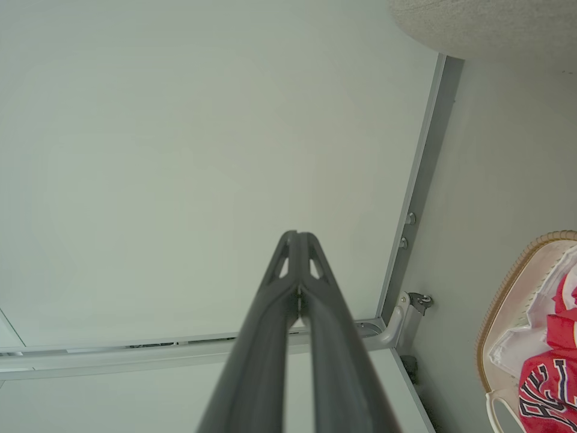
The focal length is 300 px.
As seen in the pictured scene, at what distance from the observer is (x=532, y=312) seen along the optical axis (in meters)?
0.41

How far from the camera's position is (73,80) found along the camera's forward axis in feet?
1.88

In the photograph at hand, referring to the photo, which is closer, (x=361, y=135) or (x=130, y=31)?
(x=130, y=31)

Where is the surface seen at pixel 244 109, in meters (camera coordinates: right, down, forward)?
(-0.095, -0.235, 0.644)

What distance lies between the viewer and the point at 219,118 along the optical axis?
2.123ft

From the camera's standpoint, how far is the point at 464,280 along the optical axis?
27.06 inches

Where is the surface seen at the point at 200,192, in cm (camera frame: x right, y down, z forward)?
(-21.5, -6.0, 72.4)

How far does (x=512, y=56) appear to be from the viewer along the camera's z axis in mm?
249

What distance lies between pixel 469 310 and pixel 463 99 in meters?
0.49

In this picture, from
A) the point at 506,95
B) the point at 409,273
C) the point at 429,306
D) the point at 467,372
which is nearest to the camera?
the point at 506,95

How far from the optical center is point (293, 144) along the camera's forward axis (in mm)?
696

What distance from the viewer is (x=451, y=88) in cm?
69.2

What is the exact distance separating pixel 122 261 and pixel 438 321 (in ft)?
2.86

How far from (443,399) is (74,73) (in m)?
1.17

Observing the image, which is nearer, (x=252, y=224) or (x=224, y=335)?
(x=252, y=224)

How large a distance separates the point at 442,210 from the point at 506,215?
0.656 ft

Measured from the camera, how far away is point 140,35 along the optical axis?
0.55 metres

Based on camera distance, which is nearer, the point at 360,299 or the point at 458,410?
the point at 458,410

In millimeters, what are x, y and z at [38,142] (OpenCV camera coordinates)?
(-537, -160, 617)

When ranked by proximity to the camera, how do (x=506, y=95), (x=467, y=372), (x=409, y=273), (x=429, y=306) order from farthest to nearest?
(x=409, y=273), (x=429, y=306), (x=467, y=372), (x=506, y=95)

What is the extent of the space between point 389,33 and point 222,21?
0.34 metres

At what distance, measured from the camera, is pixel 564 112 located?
44.3 cm
